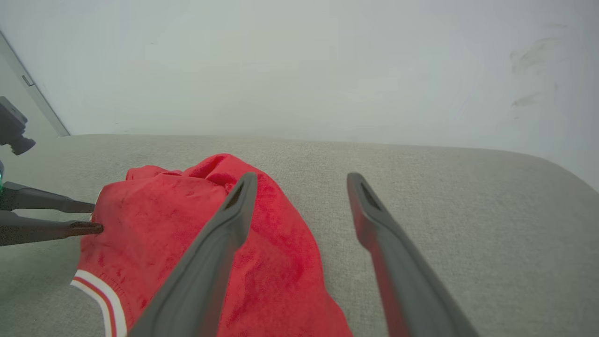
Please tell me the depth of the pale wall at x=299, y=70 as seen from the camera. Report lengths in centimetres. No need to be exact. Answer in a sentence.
The pale wall at x=299, y=70 sits 52 centimetres from the camera.
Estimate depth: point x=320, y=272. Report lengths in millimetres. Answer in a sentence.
Point x=320, y=272 appears at a camera distance of 177 millimetres.
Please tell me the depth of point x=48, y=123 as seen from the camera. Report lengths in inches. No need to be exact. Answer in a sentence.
From where the picture was taken, point x=48, y=123 is about 30 inches away.
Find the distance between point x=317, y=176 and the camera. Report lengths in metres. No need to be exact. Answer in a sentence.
Point x=317, y=176 has a depth from the camera of 0.31 metres.
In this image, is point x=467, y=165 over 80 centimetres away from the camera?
no
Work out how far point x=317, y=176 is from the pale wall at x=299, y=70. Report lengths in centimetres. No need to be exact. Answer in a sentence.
Point x=317, y=176 and the pale wall at x=299, y=70 sit about 31 centimetres from each other.
